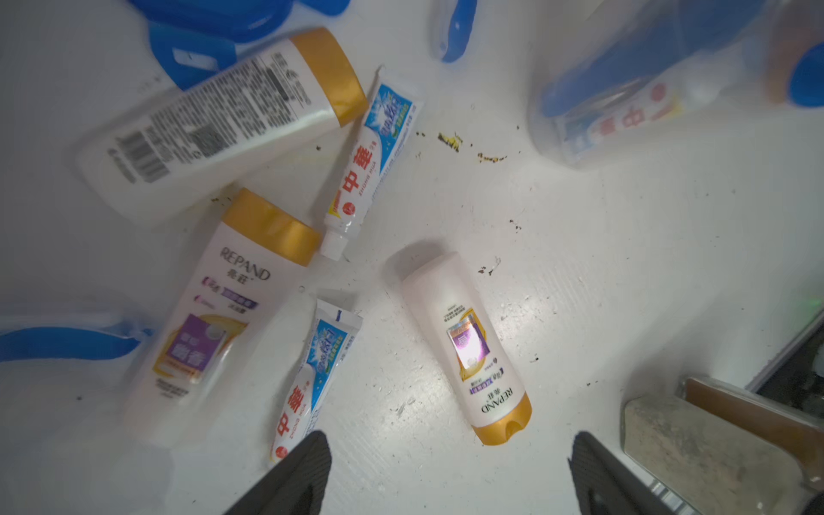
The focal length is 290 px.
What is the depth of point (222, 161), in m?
0.13
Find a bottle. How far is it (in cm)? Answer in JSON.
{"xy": [442, 297], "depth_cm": 16.7}
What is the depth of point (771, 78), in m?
0.09
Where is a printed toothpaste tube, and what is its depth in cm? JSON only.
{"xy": [396, 102], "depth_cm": 15.9}
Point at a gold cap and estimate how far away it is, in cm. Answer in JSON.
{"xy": [253, 215], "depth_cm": 13.8}
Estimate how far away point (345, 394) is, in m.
0.18
